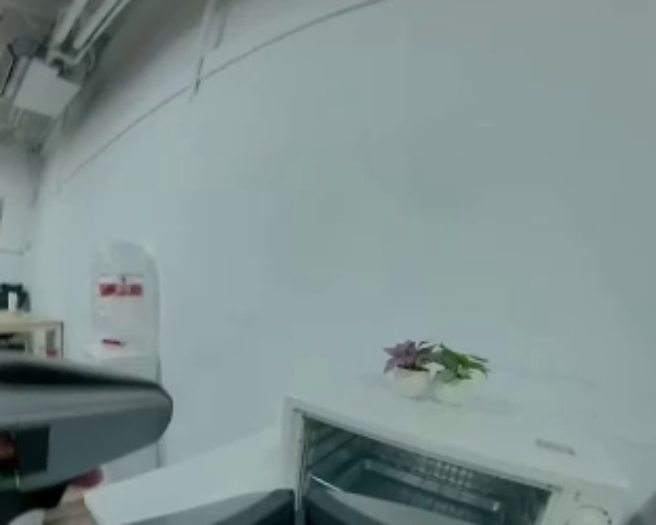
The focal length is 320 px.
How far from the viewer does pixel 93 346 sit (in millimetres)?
1170

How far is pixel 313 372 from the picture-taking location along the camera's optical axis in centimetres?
87.7

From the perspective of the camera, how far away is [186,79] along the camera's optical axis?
5.105 feet

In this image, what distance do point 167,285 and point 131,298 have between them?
176mm

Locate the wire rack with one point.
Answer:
(425, 471)

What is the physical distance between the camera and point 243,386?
100.9 cm

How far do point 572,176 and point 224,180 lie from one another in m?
1.115

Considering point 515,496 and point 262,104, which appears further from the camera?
point 262,104

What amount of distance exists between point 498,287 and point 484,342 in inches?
4.96

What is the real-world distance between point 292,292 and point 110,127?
220.0cm

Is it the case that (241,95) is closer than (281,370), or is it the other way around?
(281,370)

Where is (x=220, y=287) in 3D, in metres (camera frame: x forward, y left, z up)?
(1.143, 0.399, -0.087)

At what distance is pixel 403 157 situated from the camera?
2.792ft

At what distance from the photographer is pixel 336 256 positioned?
2.965 ft

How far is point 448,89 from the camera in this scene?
819 millimetres

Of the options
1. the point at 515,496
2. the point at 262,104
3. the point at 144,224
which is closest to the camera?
the point at 515,496

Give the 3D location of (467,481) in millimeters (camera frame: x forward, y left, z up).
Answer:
(481, -271, -392)

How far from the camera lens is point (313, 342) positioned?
2.934 feet
